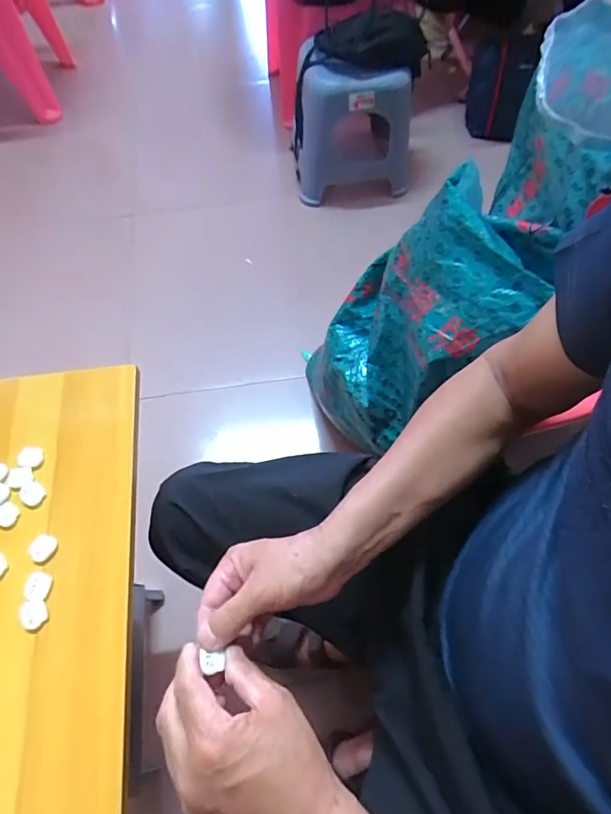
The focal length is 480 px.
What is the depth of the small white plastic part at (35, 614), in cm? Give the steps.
Opposite edges: (33, 600), (33, 632)
Actual size ≈ 2.7 cm
Size in pixels = 632 - 600 = 32 px
Depth = focal length · actual size / size in pixels = 480 · 2.7 / 32 = 40.5 cm
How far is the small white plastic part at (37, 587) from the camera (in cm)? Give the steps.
Opposite edges: (38, 571), (38, 600)
Actual size ≈ 2.6 cm
Size in pixels = 600 - 571 = 29 px
Depth = focal length · actual size / size in pixels = 480 · 2.6 / 29 = 43.0 cm
